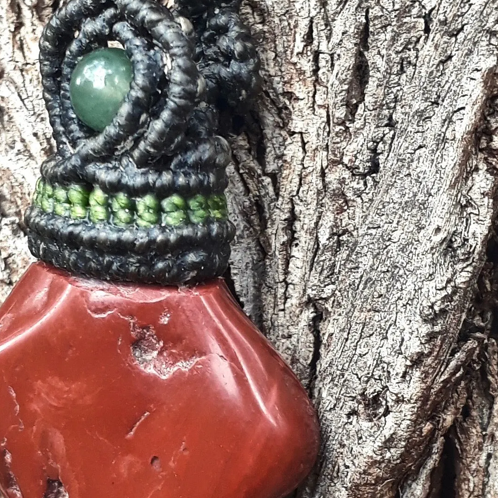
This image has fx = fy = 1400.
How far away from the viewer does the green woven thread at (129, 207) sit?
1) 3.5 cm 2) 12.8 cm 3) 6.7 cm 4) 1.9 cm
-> 2) 12.8 cm
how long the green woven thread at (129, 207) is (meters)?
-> 0.018 m
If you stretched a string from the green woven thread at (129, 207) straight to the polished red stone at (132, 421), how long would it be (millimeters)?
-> 20 mm
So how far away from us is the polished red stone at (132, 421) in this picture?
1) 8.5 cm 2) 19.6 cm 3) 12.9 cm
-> 3) 12.9 cm
